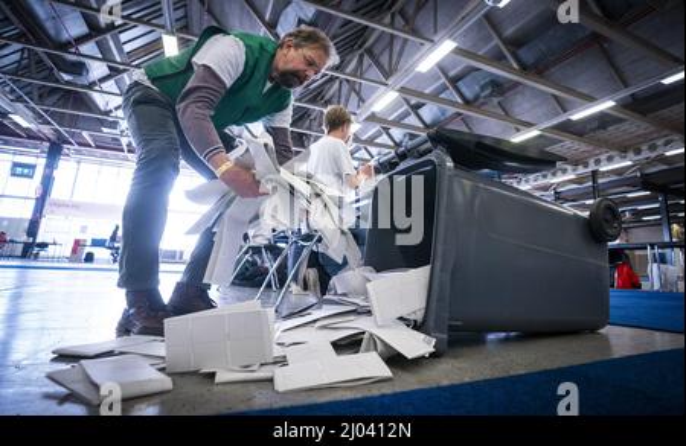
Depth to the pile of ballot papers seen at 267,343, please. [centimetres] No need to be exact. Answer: ~106 cm
